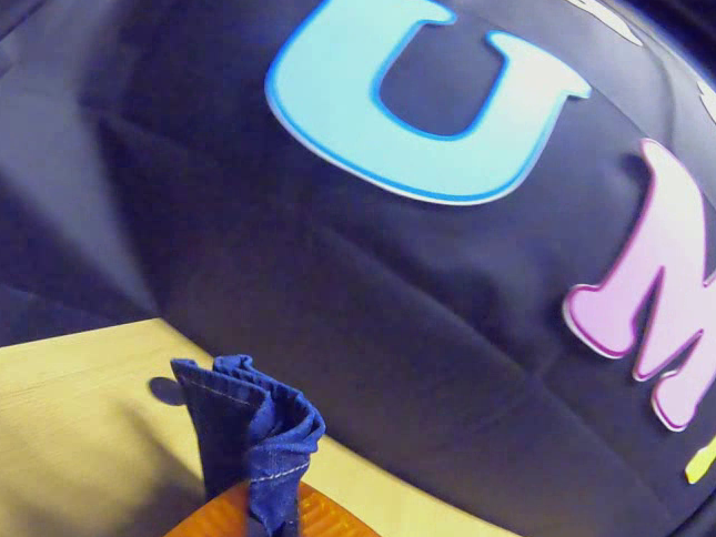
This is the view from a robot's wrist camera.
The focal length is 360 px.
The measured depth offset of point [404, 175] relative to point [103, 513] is 19 centimetres.
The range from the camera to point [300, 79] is 32 centimetres.
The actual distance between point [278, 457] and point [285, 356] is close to 32 centimetres.
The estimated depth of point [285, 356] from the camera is 43 centimetres.
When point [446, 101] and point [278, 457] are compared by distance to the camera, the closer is point [278, 457].
